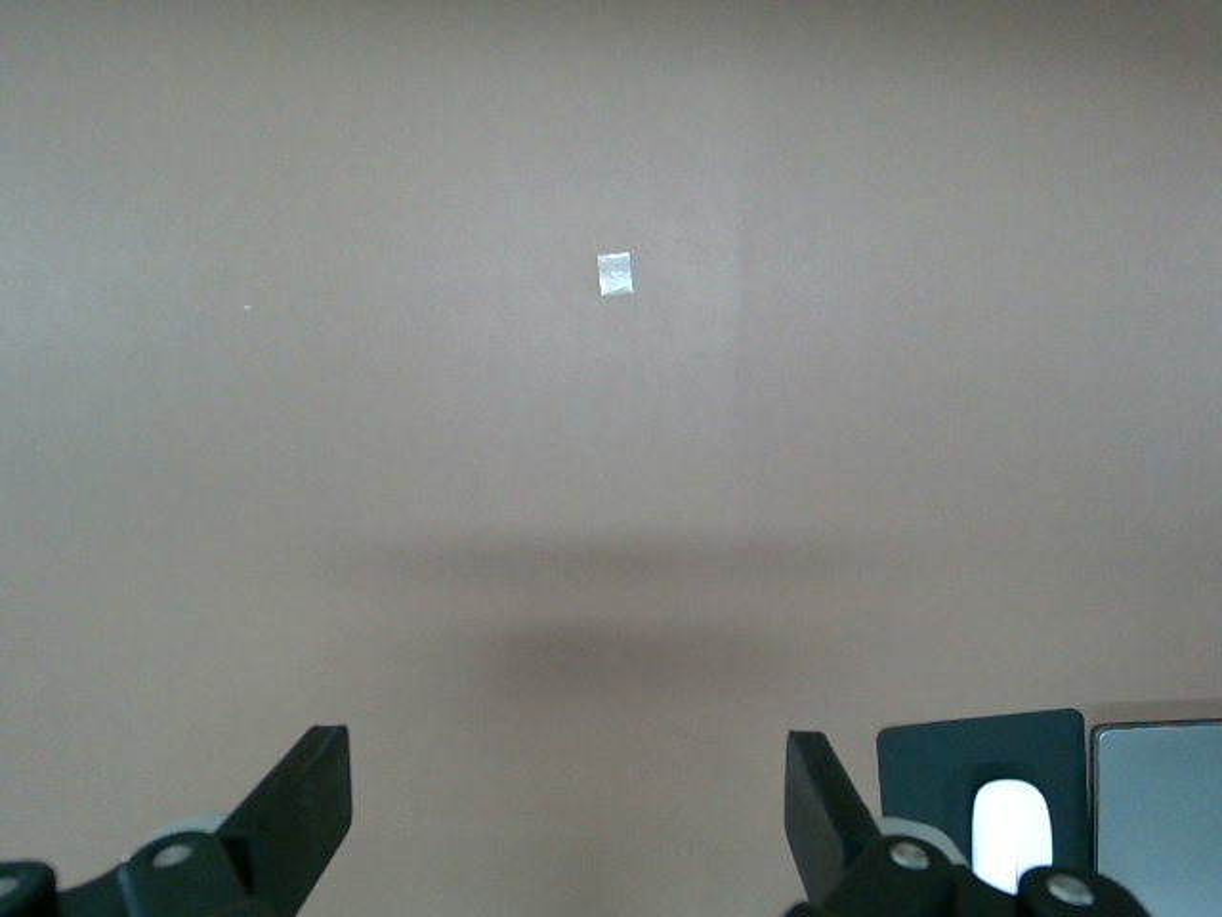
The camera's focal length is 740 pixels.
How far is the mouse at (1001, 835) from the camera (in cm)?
56.2
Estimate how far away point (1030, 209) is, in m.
0.533
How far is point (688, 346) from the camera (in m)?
0.552
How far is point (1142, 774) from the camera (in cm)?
56.9
